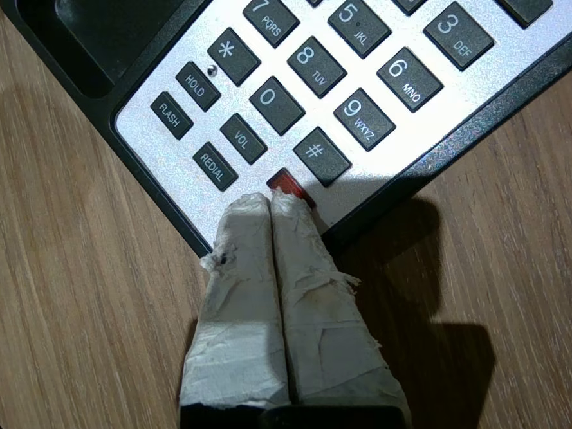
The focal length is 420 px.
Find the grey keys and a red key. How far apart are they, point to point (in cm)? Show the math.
Grey keys: pixel (318, 64), depth ~ 11.8 cm
Red key: pixel (287, 184), depth ~ 12.6 cm
Gap across the image ~ 3.5 cm
Depth gap = 12.6 - 11.8 = 0.8 cm
Distance = sqrt(gap across the image**2 + depth gap**2) = sqrt(3.5**2 + 0.8**2) = 3.6 cm
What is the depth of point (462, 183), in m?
0.124
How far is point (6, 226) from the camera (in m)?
0.162
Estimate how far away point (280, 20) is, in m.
0.121
